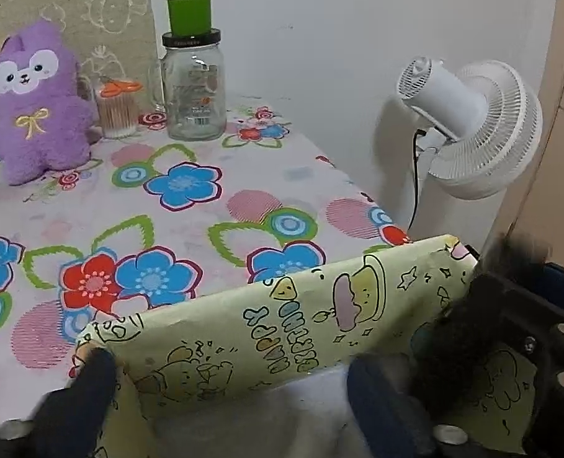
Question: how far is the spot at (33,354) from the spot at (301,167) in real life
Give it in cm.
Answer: 33.7 cm

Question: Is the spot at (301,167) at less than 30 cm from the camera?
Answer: No.

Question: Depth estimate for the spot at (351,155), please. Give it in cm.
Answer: Depth: 80.9 cm.

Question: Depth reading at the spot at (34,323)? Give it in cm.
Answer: 24.3 cm from the camera.

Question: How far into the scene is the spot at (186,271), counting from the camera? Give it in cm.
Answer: That's 29.9 cm.

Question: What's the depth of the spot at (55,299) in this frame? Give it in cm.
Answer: 26.3 cm from the camera.

